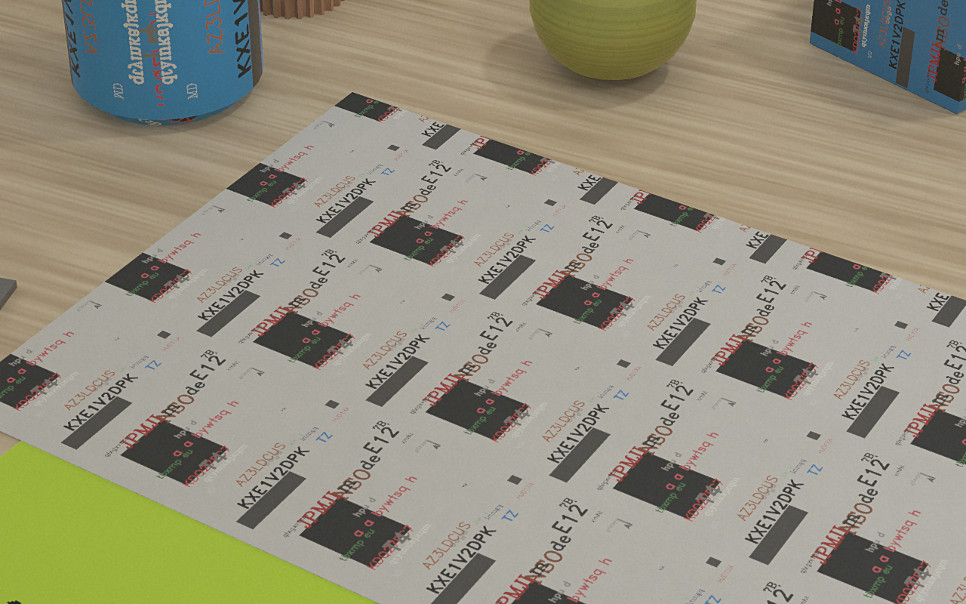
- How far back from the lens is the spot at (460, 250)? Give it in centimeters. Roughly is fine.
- 72 cm
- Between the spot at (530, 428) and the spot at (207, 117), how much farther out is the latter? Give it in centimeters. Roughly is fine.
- 14 cm
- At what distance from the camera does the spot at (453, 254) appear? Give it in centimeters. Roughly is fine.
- 72 cm
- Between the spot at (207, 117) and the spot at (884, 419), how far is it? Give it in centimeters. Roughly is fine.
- 27 cm
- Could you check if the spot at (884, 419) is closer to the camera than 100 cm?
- yes
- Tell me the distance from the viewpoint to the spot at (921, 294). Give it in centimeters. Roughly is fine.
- 70 cm
